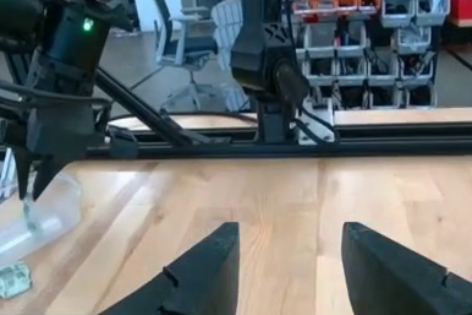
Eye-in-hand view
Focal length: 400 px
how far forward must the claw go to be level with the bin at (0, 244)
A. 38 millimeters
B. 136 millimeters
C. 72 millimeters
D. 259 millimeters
D

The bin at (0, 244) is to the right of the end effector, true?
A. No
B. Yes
A

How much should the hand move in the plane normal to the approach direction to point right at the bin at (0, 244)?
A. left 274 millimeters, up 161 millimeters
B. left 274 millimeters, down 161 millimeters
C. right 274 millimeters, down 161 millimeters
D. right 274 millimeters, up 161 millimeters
B

